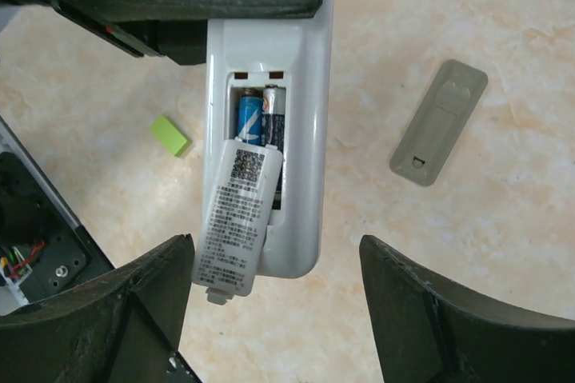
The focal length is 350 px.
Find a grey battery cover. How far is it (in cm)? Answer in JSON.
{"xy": [438, 124], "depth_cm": 35.0}
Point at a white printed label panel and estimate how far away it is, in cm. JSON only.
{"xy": [236, 212], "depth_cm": 12.8}
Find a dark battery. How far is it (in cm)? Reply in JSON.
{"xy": [273, 118], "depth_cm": 12.8}
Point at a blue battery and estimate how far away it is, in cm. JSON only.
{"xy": [249, 119], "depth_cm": 13.1}
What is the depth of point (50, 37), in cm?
46.9
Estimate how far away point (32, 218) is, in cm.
41.8
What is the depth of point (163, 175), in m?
0.425
